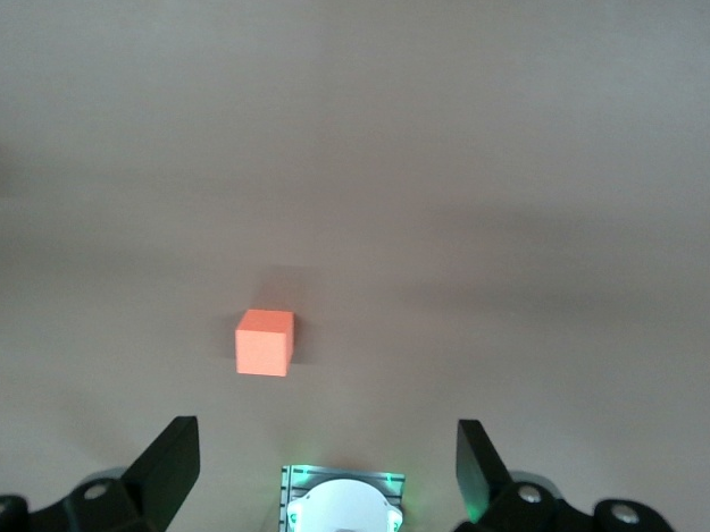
For the spot at (x=334, y=32) versus the spot at (x=290, y=247), closer to the camera is the spot at (x=334, y=32).
For the spot at (x=261, y=230) versus the spot at (x=185, y=44), closer to the camera is the spot at (x=185, y=44).
The distance between the lens and the spot at (x=611, y=52) is 18.4 in.
Relative to the camera, the spot at (x=251, y=118) sits at a depth of 19.7 in.
Measured from the camera, the spot at (x=415, y=103) is 19.3 in away.
